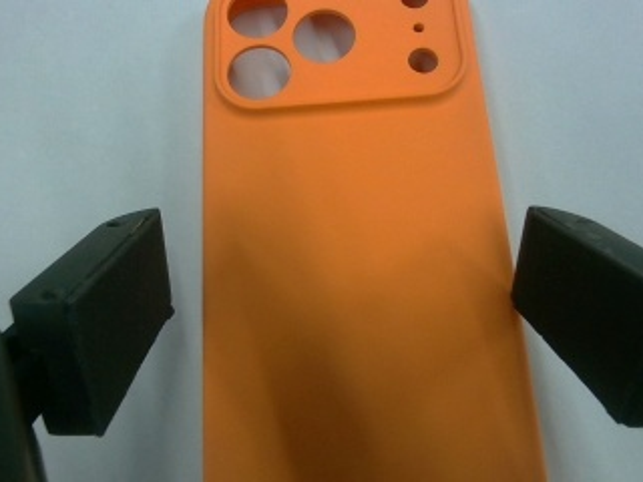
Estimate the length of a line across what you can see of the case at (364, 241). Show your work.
Actual span ≈ 7.4 cm
Endpoints: (203, 241), (507, 241)
Span in the image = 507 - 203 = 304 px
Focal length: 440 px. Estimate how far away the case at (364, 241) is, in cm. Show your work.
Depth = focal length * actual span / span in the image = 440 * 7.4 / 304 = 10.7 cm
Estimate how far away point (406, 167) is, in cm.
11.0
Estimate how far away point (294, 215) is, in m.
0.108
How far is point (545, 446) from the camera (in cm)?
10.3
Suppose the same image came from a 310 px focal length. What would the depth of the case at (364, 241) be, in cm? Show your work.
Depth = focal length * actual span / span in the image = 310 * 7.4 / 304 = 7.5 cm
